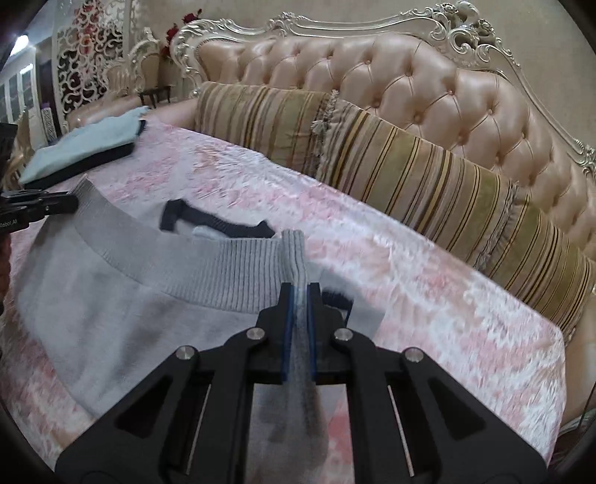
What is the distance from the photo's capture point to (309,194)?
1.066 feet

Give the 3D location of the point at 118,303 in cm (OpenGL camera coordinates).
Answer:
(-13.7, -5.4, -12.5)

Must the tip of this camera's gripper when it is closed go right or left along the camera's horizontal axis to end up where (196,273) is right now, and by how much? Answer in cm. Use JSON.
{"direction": "left", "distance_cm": 7.5}

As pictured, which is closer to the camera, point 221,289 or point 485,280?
point 221,289

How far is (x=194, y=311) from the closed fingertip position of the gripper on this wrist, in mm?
75

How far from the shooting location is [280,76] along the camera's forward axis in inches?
26.36

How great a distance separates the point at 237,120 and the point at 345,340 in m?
0.713

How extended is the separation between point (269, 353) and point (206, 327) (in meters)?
0.080

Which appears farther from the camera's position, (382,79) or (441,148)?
(382,79)

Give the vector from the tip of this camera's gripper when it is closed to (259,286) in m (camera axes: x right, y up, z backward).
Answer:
(-0.028, 0.003, -0.010)

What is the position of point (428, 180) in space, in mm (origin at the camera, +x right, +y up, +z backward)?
(285, 117, -453)

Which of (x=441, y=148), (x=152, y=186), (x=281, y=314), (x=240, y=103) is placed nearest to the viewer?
(x=281, y=314)

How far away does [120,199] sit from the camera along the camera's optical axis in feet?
0.893

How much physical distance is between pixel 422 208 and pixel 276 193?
0.339 meters

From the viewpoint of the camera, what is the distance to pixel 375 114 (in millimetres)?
574

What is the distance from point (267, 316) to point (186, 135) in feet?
1.596

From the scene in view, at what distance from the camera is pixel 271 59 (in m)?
0.666

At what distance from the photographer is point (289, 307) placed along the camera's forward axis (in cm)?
9.5

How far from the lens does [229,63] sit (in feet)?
2.361

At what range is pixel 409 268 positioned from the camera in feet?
0.833

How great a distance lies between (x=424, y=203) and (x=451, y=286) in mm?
270

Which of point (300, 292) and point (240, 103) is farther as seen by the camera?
point (240, 103)

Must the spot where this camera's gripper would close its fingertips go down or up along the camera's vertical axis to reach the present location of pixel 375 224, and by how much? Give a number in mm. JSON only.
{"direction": "up", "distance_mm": 47}

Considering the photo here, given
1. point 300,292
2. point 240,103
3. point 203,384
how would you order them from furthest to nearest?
point 240,103
point 300,292
point 203,384

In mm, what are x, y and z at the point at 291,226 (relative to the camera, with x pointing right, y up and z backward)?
(-13, 7, -277)

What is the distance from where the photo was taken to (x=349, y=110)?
507 millimetres

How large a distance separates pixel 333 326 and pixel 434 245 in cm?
26.7
